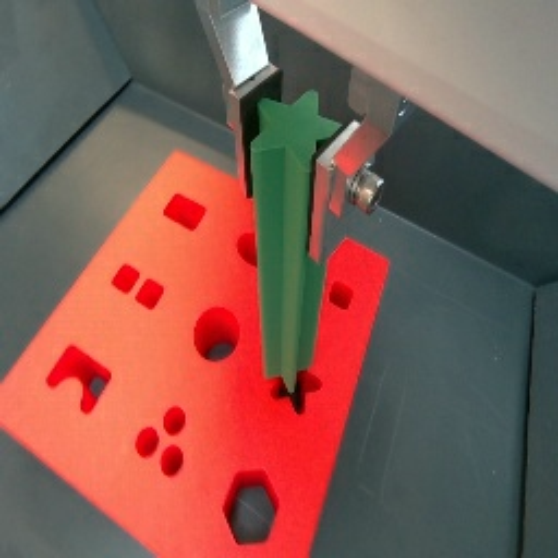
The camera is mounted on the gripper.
From this vantage point, how far off is the point at (430, 360)?
Answer: 314mm
How far away from the viewer does the point at (447, 264) sit?
Answer: 362mm
How far into the scene is the point at (428, 243), counting from the camera?
Answer: 373mm
Compared with the point at (452, 310), is the point at (70, 293) closer to the camera? Reply YES or NO.
Answer: YES
From the camera's point of view, is the point at (369, 317) more than 340mm away? Reply YES or NO.
Answer: NO
From the point at (452, 310), how far is the point at (70, 293)?
Answer: 348mm
